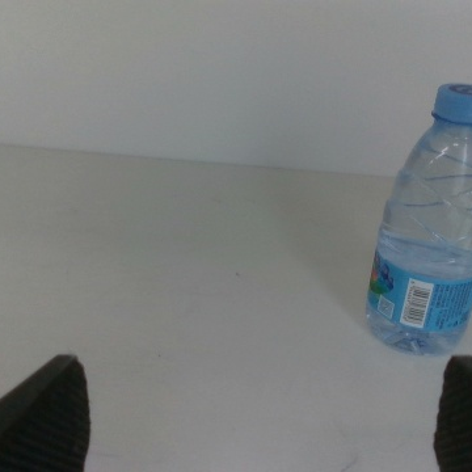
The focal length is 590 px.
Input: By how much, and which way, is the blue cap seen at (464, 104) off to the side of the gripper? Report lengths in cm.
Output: 11.4 cm right.
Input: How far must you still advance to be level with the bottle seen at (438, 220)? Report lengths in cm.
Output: 22.7 cm.
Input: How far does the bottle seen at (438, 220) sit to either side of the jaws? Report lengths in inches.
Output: 4.3 in right.
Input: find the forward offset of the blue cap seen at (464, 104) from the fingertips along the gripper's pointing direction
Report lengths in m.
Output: 0.221 m.
